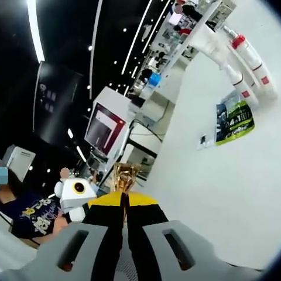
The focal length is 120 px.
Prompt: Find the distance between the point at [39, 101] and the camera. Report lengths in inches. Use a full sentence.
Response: In camera coordinates, the point at [39, 101] has a depth of 23.6 inches.

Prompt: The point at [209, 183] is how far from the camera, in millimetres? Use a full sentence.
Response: The estimated depth of the point at [209, 183] from the camera is 225 millimetres.

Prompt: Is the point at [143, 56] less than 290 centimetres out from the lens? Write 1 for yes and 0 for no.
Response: 0

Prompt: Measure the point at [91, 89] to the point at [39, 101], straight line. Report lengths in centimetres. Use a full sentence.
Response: As the crow flies, the point at [91, 89] to the point at [39, 101] is 384.8 centimetres.

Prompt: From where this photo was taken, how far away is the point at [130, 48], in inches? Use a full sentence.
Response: The point at [130, 48] appears at a camera distance of 164.8 inches.

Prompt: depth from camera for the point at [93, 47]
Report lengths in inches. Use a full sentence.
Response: The distance from the camera to the point at [93, 47] is 94.4 inches.

